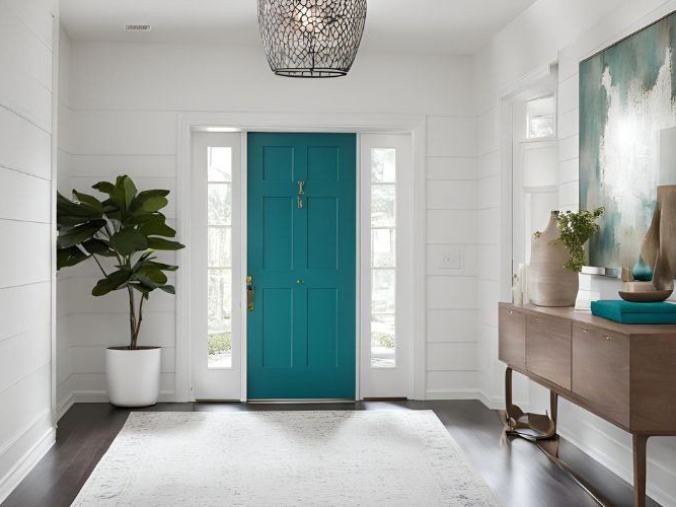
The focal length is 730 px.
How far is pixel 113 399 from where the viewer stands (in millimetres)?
5079

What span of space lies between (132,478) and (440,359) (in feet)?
8.72

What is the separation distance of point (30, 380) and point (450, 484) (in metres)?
2.22

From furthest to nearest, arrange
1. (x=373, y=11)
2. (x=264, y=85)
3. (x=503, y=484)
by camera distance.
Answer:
(x=264, y=85) → (x=373, y=11) → (x=503, y=484)

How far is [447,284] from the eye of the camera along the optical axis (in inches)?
217

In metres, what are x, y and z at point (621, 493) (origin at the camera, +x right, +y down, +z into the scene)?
(1.30, 1.09, 3.32)

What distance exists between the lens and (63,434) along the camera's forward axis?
174 inches

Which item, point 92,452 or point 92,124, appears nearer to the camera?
point 92,452

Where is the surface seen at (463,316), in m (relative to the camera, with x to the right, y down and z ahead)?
(0.95, 0.48, 5.52)

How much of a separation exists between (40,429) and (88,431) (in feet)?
1.68

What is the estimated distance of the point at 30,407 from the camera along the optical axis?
152 inches

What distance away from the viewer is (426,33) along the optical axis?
5024 mm

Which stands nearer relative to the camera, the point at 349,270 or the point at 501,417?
the point at 501,417

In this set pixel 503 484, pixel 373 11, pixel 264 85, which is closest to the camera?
pixel 503 484

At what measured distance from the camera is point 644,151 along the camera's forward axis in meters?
3.20

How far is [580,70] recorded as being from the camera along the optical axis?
3.89 metres

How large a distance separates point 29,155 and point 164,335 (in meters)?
1.92

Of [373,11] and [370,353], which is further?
[370,353]

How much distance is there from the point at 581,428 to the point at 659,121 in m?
1.77

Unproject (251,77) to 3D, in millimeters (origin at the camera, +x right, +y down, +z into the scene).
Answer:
(-634, -1295, 5391)

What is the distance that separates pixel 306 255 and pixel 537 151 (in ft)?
6.00

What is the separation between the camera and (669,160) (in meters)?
3.01

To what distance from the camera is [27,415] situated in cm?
379
